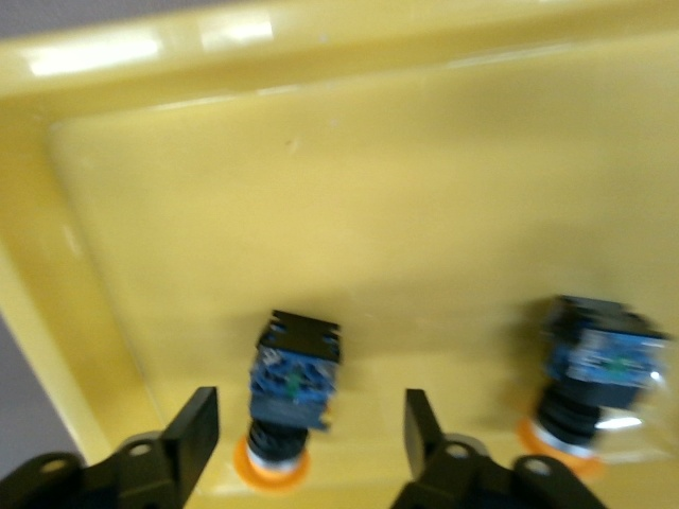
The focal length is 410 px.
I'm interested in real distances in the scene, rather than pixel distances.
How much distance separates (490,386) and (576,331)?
5.8cm

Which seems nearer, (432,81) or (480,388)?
(432,81)

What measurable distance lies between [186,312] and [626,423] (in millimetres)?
241

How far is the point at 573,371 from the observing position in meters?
0.174

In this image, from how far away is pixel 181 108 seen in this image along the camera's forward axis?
0.508 feet

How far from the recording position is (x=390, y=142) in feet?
0.527

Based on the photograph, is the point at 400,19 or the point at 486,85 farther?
the point at 486,85

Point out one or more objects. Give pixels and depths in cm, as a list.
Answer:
- yellow button (294,386): 17.4 cm

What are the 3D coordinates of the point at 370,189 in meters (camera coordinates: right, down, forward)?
(0.012, -0.027, 0.169)

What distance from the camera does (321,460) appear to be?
0.235m

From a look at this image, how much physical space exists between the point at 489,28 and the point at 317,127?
68 mm

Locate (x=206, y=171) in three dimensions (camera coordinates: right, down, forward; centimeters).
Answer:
(-5.5, -3.4, 16.5)

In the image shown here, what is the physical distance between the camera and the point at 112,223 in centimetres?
17.4

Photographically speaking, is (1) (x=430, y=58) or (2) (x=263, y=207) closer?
(1) (x=430, y=58)

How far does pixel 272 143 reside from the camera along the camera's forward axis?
161 mm

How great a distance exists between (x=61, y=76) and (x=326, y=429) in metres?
0.166

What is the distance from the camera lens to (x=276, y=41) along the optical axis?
0.129 m

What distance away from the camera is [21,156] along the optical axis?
0.153 metres
